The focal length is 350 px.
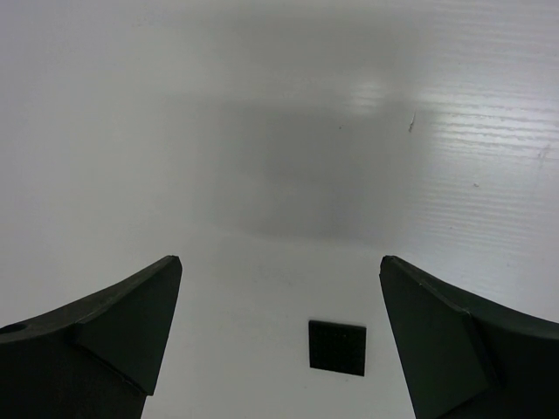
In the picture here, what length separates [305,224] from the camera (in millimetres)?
265

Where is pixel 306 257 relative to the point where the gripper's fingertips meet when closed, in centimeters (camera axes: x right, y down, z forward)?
(1.9, 1.3, 12.4)

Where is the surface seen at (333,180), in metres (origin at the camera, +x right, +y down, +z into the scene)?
(0.034, -0.024, 0.248)

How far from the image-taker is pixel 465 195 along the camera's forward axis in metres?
0.23

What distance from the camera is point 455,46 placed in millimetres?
202

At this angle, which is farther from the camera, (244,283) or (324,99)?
(244,283)

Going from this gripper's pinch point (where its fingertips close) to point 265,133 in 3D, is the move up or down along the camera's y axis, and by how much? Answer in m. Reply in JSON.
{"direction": "up", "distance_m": 0.080}

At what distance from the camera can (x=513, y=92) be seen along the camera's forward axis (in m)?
0.20

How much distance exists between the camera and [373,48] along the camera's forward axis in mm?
214

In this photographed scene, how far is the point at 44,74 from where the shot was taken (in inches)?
11.28

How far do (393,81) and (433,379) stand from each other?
0.587ft

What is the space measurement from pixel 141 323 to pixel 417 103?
0.20 meters

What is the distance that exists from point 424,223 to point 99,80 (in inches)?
10.77

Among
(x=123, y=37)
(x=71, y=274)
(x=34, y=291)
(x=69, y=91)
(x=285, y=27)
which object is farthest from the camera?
(x=34, y=291)

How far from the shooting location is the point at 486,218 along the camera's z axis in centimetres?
22.7

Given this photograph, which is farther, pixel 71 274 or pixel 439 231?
pixel 71 274

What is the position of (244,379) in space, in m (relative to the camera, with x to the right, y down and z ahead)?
(-0.040, 0.162, 0.335)

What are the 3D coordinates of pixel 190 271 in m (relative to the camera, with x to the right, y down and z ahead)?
(-0.086, 0.052, 0.310)

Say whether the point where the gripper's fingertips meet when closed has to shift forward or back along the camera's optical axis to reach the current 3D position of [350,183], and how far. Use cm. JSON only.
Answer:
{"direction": "forward", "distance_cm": 9.6}

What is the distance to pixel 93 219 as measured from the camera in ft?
1.06

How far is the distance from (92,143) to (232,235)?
14.7cm

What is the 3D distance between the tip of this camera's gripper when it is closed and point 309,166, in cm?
11.6

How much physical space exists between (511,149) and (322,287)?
163mm

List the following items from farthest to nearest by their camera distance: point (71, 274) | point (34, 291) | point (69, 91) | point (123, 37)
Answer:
point (34, 291), point (71, 274), point (69, 91), point (123, 37)

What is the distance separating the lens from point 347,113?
23.0 centimetres

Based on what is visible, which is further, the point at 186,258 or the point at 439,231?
the point at 186,258

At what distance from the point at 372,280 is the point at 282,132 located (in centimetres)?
13.1
